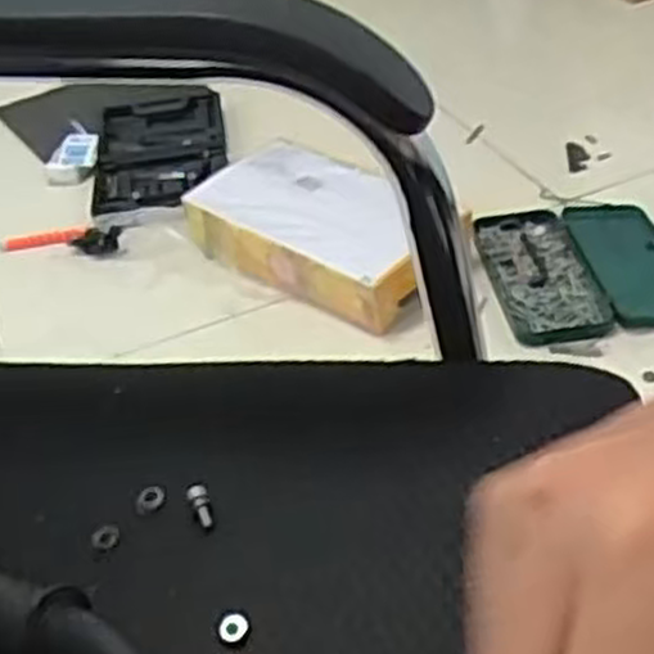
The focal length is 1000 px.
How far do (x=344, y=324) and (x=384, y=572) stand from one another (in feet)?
2.734

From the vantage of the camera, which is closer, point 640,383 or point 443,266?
point 443,266

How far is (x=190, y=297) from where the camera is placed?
132.4 centimetres

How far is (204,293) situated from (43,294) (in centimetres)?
22.8

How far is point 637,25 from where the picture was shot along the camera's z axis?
6.176 ft

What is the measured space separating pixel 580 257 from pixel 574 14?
0.836 metres

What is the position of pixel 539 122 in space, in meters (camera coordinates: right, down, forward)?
(0.335, -0.323, 1.567)

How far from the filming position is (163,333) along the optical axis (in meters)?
1.291

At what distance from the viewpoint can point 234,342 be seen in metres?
1.277

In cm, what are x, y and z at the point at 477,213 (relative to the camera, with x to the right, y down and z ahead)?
(20.8, -15.7, 138.2)

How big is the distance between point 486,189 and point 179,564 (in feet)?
3.443

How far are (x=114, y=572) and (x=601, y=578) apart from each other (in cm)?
29.2

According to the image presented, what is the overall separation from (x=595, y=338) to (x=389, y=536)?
0.820 meters

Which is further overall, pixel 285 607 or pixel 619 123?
pixel 619 123

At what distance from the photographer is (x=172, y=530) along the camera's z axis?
0.461m

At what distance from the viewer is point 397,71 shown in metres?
0.443

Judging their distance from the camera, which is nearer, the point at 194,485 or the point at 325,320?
the point at 194,485

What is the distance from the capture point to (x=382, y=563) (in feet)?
1.424

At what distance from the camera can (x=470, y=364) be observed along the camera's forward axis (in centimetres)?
52.4

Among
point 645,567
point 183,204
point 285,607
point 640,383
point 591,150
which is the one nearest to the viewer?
point 645,567

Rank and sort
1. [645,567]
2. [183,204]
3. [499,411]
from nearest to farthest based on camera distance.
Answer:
1. [645,567]
2. [499,411]
3. [183,204]

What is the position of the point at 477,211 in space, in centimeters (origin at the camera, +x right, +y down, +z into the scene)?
(20.9, -16.2, 138.9)

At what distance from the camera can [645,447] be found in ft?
0.752
